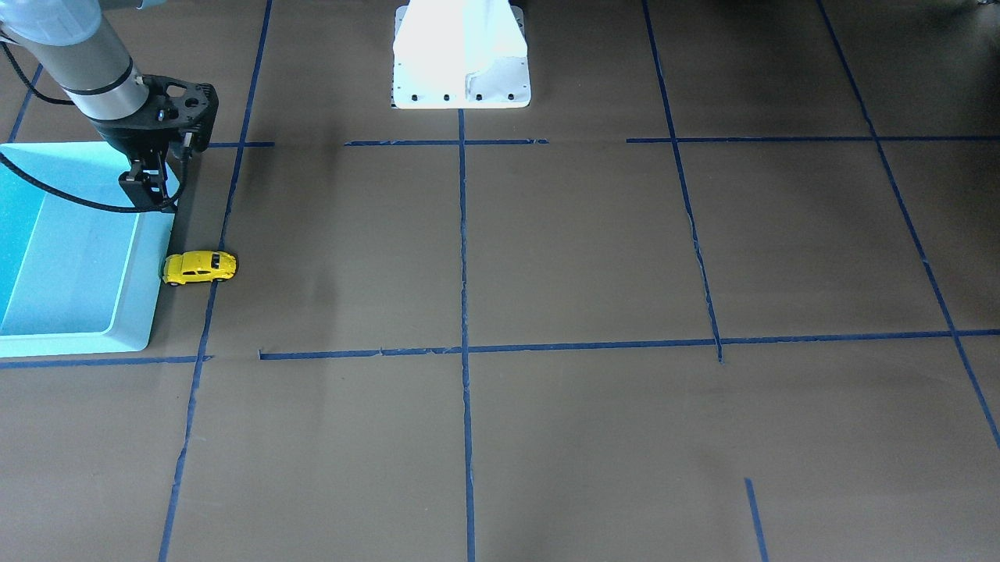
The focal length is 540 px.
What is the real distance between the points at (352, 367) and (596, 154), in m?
0.57
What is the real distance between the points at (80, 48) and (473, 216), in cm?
55.4
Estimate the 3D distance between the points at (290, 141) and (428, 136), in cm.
24.9
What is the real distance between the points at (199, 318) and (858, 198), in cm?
114.6
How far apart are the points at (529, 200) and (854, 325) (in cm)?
57.4
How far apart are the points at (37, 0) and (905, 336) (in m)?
1.18
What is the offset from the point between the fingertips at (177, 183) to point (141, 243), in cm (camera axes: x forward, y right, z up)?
3.4, -7.3, -8.2
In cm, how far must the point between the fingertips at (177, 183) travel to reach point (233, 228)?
14.8
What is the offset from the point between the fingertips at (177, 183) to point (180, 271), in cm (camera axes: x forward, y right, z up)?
7.6, -4.1, -12.3
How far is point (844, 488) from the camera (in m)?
0.78
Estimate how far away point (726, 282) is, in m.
0.90
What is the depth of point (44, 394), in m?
0.78
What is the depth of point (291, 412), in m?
0.78
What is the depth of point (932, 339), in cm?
88.0
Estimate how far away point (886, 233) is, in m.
0.95
